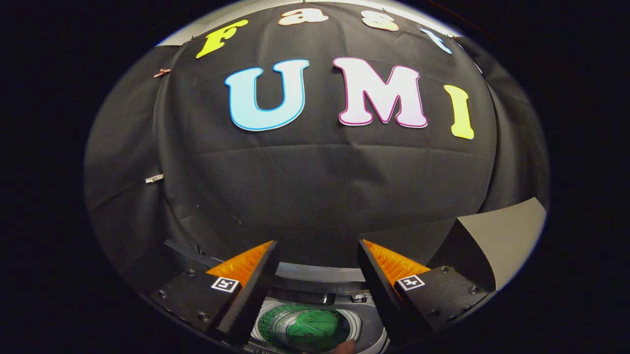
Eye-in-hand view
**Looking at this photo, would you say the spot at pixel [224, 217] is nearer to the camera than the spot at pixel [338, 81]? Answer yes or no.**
no

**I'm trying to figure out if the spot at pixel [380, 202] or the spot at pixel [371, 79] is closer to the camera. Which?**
the spot at pixel [371, 79]

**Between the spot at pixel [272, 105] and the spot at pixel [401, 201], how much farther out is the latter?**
11.4 cm

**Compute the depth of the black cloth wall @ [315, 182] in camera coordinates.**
56.3 cm

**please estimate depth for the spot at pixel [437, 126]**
47.9 cm

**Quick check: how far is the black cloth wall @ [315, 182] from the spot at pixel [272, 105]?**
34.2 cm

